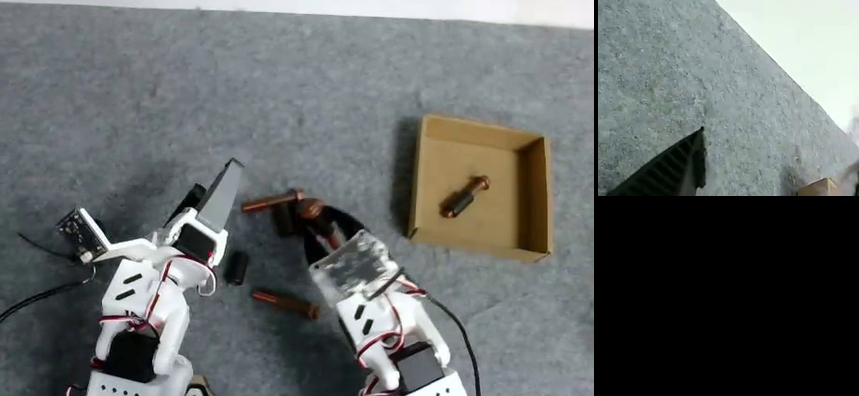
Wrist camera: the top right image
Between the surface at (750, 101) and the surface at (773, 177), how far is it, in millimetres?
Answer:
approx 93mm
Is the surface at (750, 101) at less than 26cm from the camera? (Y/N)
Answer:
N
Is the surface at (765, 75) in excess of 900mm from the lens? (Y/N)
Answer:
N
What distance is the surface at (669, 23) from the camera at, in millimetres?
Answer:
It's roughly 365mm from the lens.
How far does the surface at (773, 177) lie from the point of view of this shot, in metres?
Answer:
0.387m or so.
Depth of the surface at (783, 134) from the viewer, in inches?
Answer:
Maybe 17.9in.
